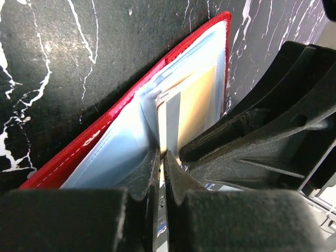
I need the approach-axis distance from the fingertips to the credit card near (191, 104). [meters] 0.020
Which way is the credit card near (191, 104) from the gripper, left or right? right
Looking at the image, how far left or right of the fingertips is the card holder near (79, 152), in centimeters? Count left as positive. +3.7
